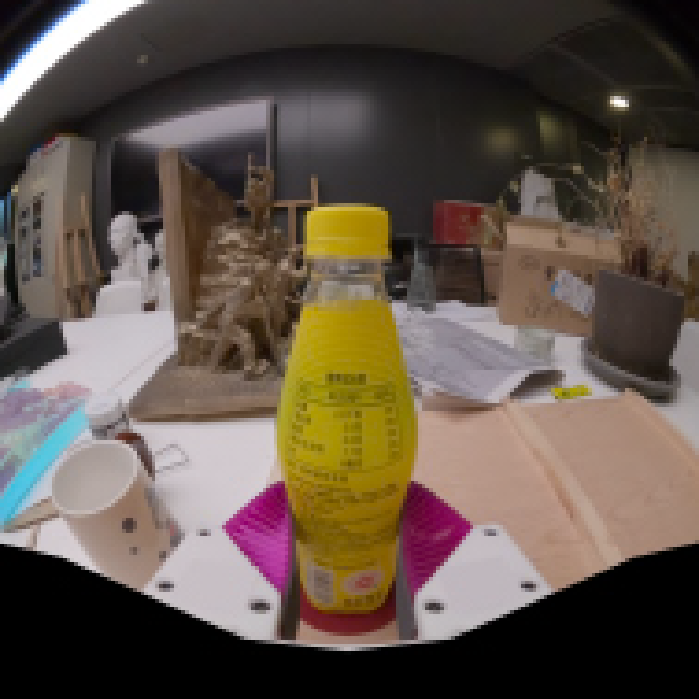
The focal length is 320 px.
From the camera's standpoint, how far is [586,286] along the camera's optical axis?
66.0 cm

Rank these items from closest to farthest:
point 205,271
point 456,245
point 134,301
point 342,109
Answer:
point 205,271 < point 134,301 < point 456,245 < point 342,109

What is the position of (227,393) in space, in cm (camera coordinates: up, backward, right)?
(-5.6, -38.9, -15.5)

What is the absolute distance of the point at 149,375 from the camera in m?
0.518

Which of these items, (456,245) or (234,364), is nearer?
(234,364)

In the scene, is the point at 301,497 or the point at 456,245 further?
the point at 456,245

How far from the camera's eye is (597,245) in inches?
25.93

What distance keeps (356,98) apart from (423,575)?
9.084 ft

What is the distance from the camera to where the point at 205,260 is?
0.520 metres

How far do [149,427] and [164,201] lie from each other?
1.122 ft

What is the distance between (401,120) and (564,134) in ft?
6.125

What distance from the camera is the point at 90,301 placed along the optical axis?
6.992ft

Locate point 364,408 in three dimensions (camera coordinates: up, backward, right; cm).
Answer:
(-1.8, -10.0, 0.5)

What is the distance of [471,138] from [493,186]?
450mm

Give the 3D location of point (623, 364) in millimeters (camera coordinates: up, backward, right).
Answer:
(-23, -430, 504)

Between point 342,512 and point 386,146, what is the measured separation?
2.584 meters

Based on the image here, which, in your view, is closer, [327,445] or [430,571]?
[430,571]

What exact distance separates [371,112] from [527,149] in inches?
54.62

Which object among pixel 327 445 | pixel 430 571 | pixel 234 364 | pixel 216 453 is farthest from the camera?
pixel 234 364

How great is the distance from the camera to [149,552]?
0.501 ft

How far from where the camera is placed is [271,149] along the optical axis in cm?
200.8

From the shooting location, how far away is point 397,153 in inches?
83.79

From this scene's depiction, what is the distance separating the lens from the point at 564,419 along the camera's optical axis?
36.8 centimetres
